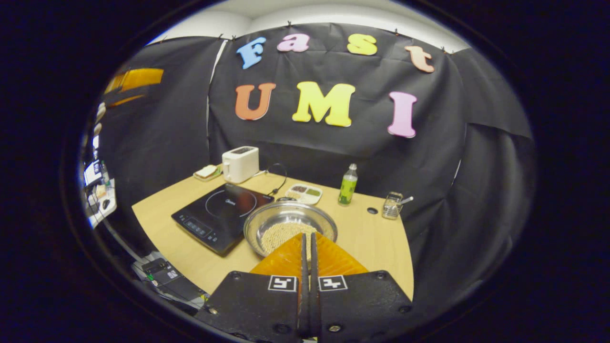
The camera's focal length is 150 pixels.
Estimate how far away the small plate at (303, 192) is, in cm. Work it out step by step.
Real size ≈ 15.7 cm
Edges: (288, 189), (319, 197)
Size in the image = √((319 − 288)² + (197 − 189)²) = 32 px
Distance from the camera = focal length × real size / size in the image = 150 × 15.7 / 32 = 73.6 cm
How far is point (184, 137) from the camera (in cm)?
76.2
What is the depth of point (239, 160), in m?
0.70
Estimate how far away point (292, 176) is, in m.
1.01
